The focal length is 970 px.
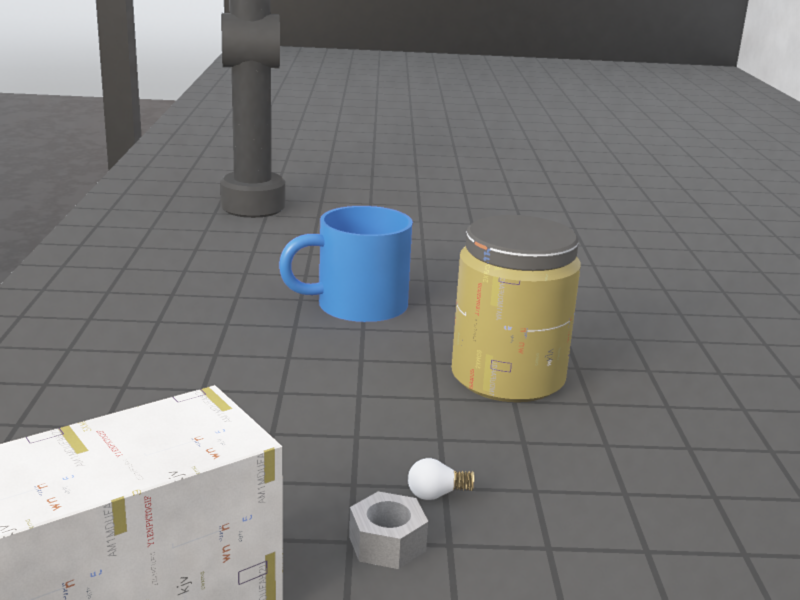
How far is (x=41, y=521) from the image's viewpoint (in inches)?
15.47

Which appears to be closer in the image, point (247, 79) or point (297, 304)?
point (297, 304)

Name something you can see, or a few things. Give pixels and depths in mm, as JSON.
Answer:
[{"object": "mug", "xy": [357, 263], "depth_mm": 795}, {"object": "nut", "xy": [388, 541], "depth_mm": 520}]

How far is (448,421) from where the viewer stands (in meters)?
0.672

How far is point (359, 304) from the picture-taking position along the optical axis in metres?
0.810

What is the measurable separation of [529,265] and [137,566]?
33.6 centimetres

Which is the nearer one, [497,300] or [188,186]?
[497,300]

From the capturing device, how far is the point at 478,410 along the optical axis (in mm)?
688

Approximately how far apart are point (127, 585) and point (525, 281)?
0.337 meters

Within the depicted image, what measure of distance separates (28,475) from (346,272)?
409 mm

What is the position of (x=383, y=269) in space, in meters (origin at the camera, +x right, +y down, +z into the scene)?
(-0.014, -0.025, 0.801)

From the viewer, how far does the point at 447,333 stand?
2.633 ft

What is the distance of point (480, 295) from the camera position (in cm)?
67.4

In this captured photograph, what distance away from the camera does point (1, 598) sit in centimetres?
39.3

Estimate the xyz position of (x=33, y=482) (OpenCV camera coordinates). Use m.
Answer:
(-0.157, 0.078, 0.417)

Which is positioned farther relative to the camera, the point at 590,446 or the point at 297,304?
the point at 297,304

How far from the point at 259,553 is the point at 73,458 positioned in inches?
3.92

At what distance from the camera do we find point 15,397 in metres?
0.675
